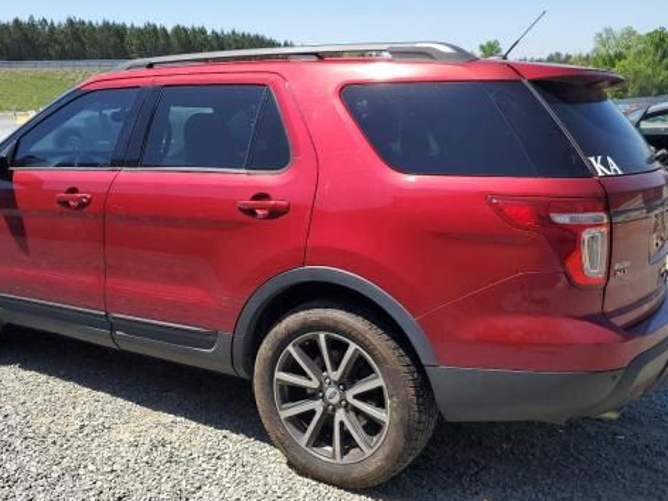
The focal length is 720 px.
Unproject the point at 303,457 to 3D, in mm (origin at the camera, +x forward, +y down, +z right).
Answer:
(3187, 918, -135)

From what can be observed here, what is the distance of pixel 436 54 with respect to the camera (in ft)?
9.94

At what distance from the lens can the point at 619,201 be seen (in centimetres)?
274

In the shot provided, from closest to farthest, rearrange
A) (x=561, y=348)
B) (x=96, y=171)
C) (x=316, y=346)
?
(x=561, y=348) < (x=316, y=346) < (x=96, y=171)

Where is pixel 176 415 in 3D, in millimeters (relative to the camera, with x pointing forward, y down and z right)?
(3835, 884, -846)

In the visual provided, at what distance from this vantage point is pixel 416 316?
9.35 feet

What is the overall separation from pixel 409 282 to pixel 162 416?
173cm

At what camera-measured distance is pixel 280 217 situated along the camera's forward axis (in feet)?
10.2

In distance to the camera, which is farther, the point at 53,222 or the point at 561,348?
the point at 53,222

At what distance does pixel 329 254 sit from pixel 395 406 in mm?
676

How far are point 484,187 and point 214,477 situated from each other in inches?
67.6

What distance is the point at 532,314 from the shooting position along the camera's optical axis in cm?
269

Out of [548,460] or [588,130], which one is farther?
[548,460]

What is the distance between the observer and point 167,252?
3471mm

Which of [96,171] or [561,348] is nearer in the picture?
[561,348]

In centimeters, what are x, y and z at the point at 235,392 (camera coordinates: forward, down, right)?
(420, 83, -58)

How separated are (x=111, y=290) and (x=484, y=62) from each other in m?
2.14

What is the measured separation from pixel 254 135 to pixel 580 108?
1.40m

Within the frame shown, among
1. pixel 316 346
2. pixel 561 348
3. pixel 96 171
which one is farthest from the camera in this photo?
pixel 96 171

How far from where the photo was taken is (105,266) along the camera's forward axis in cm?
371

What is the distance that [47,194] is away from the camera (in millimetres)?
3877

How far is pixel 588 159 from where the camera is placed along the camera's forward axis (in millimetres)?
2763

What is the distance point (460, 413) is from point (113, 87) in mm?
2510
